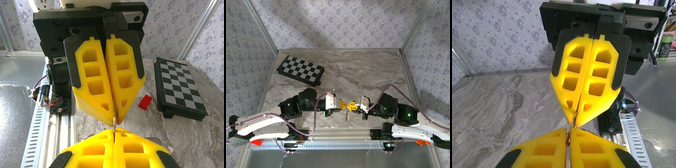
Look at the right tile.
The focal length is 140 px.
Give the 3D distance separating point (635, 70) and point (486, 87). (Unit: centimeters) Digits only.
71.4
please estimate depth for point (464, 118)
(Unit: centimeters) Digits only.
54.4
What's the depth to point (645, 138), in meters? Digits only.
0.390
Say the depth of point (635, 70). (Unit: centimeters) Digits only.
14.5
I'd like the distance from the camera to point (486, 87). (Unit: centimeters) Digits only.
68.2
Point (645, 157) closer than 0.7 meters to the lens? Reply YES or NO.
YES.
